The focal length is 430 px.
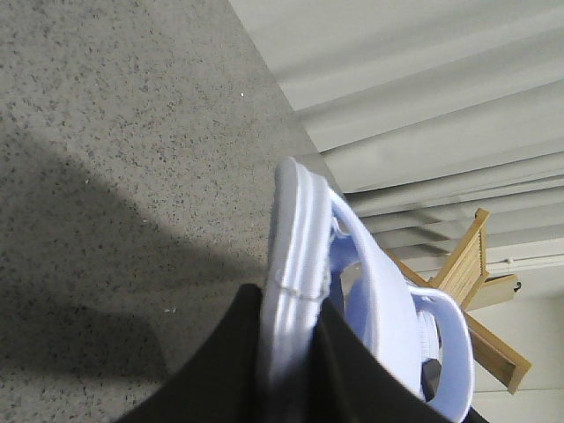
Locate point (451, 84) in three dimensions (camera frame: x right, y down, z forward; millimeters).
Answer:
(252, -164, 653)

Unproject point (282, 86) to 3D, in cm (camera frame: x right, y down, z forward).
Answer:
(0.0, -15.4, 62.3)

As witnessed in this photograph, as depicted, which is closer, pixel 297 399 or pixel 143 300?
pixel 297 399

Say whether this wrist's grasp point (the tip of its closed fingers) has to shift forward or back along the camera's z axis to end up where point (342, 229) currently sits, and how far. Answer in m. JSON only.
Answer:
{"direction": "forward", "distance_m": 0.043}

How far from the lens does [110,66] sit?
28.4 cm

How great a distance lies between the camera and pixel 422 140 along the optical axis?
0.783 m

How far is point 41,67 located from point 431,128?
664 millimetres

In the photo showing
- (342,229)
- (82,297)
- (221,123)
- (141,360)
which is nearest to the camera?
(342,229)

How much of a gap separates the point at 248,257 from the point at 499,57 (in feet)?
1.532

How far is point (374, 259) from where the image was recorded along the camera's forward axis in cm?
15.2

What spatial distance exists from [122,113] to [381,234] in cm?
96.7

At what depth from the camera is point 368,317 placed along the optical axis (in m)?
0.144

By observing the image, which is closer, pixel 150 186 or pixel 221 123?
pixel 150 186

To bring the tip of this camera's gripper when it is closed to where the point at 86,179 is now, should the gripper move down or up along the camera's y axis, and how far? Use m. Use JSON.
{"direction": "up", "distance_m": 0.041}

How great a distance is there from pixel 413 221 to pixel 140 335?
935 mm

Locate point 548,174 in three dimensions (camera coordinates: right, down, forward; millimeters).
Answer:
(547, -39, 902)

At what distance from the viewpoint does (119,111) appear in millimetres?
285

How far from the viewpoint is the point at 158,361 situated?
0.277 metres

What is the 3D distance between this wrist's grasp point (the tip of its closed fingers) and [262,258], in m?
0.346

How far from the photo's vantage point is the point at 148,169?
302 millimetres

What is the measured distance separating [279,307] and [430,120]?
28.81 inches

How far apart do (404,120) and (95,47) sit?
0.548 meters

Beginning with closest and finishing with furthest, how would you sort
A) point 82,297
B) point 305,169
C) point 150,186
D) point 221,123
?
1. point 305,169
2. point 82,297
3. point 150,186
4. point 221,123

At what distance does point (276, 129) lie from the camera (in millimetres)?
576

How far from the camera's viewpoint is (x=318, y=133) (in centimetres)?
73.2

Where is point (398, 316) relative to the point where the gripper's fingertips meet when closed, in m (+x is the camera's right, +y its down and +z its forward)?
(0.041, 0.010, 0.035)

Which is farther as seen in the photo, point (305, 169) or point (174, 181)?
point (174, 181)
